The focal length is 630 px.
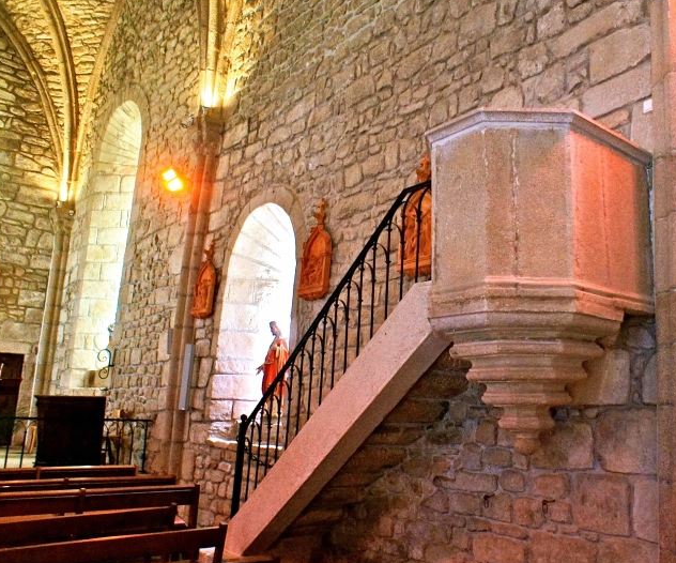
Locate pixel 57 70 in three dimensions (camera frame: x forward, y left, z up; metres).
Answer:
(11.74, 5.15, 3.88)

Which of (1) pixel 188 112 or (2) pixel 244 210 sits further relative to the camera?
(1) pixel 188 112

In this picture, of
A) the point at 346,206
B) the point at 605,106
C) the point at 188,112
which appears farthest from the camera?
the point at 188,112

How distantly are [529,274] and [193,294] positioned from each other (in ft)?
17.4

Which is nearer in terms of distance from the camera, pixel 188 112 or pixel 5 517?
pixel 5 517

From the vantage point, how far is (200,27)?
762 centimetres

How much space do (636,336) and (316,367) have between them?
9.51 feet

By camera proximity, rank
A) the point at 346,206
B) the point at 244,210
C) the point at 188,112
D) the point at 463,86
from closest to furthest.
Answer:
1. the point at 463,86
2. the point at 346,206
3. the point at 244,210
4. the point at 188,112

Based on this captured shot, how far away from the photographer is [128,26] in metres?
10.3

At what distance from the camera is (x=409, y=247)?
175 inches

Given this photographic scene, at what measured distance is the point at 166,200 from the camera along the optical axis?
8310 millimetres

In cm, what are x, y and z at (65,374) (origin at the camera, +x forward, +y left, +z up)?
(1016, 437, -149)

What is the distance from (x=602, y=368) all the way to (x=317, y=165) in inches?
136

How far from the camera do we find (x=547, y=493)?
11.0ft

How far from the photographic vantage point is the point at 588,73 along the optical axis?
11.9ft

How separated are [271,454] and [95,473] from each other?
1776 mm

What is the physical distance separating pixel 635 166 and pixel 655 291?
2.03ft

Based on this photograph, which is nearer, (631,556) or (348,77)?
(631,556)

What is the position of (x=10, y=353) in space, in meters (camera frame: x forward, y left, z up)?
(10.94, 5.65, -1.25)

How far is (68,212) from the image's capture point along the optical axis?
11.5 meters

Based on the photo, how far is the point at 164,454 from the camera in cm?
703

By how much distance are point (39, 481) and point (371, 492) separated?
2.71 m

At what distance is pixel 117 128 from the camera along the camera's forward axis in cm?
1060
